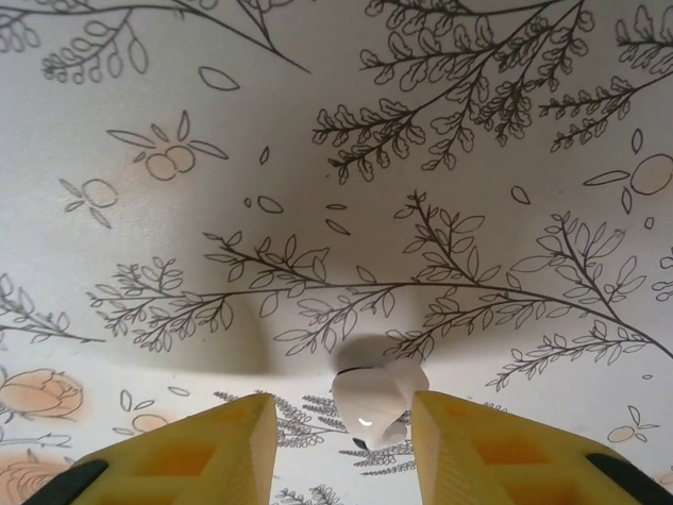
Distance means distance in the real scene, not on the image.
Judging from the image, how far is the spot at pixel [413, 343] from the spot at pixel [254, 48]? 7.3 cm
quick q: the spot at pixel [121, 202] under 4 cm from the cam? Reply YES or NO. NO
Could you estimate how far the spot at pixel [297, 13] is from the camera? 6.4 cm
Depth estimate for the spot at pixel [359, 29], please. 6.6 cm
Which is further off, the spot at pixel [589, 128] or the spot at pixel [413, 343]? the spot at pixel [413, 343]
Can you tell how far the spot at pixel [254, 48] is from the camera? 6.6 cm
How far does the spot at pixel [587, 292] lie from the point of view of this shot? 9.8 cm
